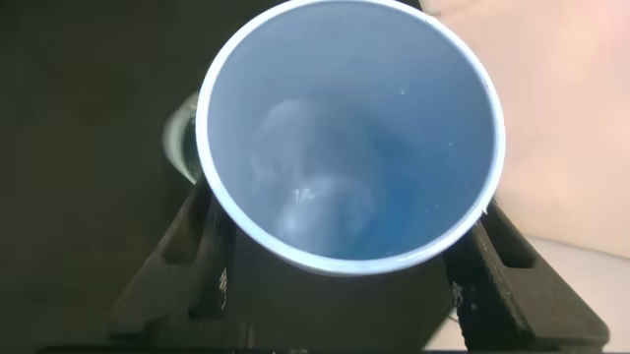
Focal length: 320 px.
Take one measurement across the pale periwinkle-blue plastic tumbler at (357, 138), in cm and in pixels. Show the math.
Actual size ≈ 7.5 cm
Opposite edges: (197, 138), (504, 138)
Size in the image = 504 - 197 = 307 px
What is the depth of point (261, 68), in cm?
10.1
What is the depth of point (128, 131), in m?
0.265
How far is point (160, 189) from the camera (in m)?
0.282
